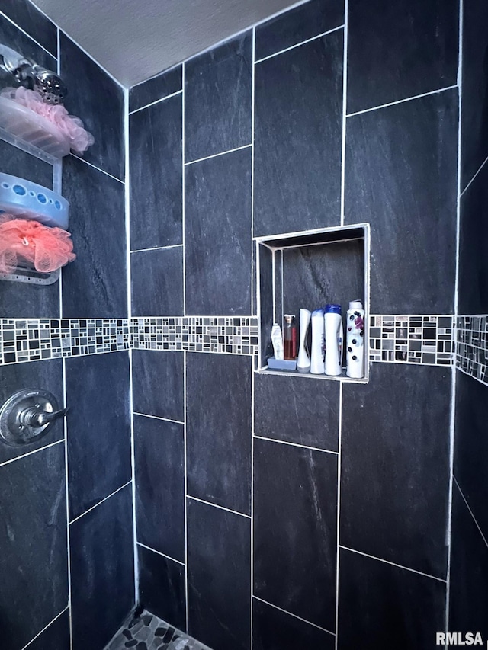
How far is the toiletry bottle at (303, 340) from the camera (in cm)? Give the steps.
Endpoints: (304, 308), (303, 372)
True span ≈ 20.6 cm
Span in the image = √((304 − 303)² + (372 − 308)²) = 64 px
Focal length ≈ 270 px
Depth = focal length × true span / span in the image = 270 × 20.6 / 64 = 86.9 cm
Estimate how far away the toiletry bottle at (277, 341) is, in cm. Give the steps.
Endpoints: (275, 323), (280, 360)
True span ≈ 12.8 cm
Span in the image = √((280 − 275)² + (360 − 323)²) = 37 px
Depth = focal length × true span / span in the image = 270 × 12.8 / 37 = 93.4 cm
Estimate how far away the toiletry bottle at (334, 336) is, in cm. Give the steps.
Endpoints: (333, 304), (334, 376)
True span ≈ 21.4 cm
Span in the image = √((334 − 333)² + (376 − 304)²) = 72 px
Depth = focal length × true span / span in the image = 270 × 21.4 / 72 = 80.2 cm
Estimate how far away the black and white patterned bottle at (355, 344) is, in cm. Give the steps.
Endpoints: (355, 300), (355, 379)
True span ≈ 22.4 cm
Span in the image = 379 − 300 = 79 px
Depth = focal length × true span / span in the image = 270 × 22.4 / 79 = 76.6 cm
